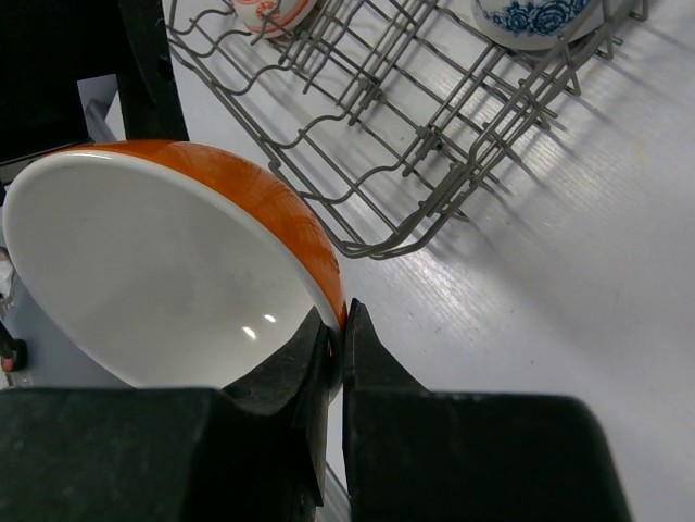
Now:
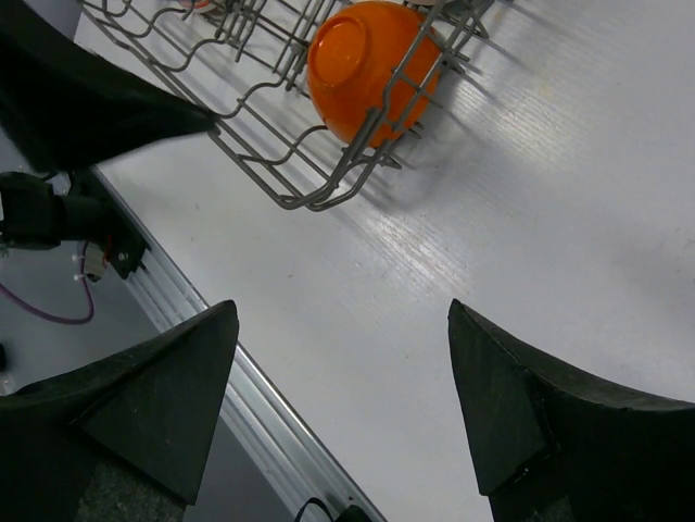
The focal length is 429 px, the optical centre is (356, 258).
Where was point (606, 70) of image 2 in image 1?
out of view
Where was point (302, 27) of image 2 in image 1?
[372, 62]
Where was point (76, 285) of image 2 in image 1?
hidden
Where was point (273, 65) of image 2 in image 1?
[337, 98]
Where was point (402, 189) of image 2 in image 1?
[466, 243]
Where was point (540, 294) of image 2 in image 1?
[616, 375]
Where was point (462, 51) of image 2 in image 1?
[548, 106]
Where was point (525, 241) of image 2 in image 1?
[603, 316]
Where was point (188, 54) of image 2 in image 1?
[250, 79]
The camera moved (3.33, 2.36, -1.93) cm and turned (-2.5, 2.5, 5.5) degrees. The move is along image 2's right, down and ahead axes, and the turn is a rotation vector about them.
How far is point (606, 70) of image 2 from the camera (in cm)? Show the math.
Same point in image 1: out of view, so can't triangulate
Estimated depth ≈ 28.7 cm
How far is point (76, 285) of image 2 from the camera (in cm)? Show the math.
Same point in image 1: hidden, so can't triangulate
Estimated depth ≈ 67.8 cm
